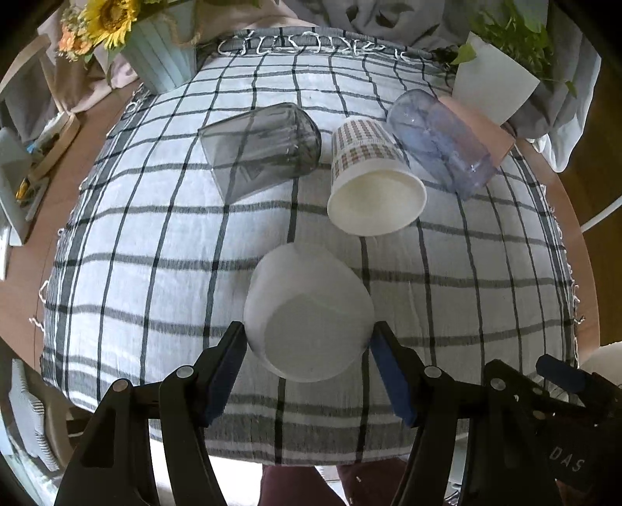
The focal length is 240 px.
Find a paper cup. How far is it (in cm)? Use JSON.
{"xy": [376, 195], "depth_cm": 15.7}
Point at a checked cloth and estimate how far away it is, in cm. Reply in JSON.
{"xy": [154, 264], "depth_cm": 18.1}
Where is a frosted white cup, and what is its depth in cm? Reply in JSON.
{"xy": [310, 318], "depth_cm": 9.4}
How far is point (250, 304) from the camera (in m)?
0.10
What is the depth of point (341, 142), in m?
0.17
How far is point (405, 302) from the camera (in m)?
0.18
